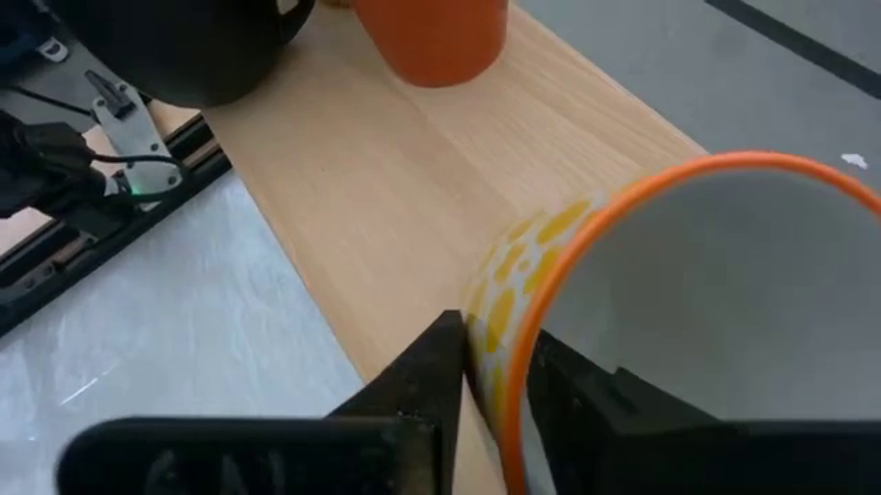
Prompt: If the jaws kept going straight ahead, would they pass within 5 centimetres of the yellow spotted mug at x=698, y=277? Write 1 for yes and 0 for no.
Response: 0

Prompt: Tell me how much farther the gripper must advance to line up with the yellow spotted mug at x=698, y=277. (Unit: centimetres) Just the number.
Response: 1.8

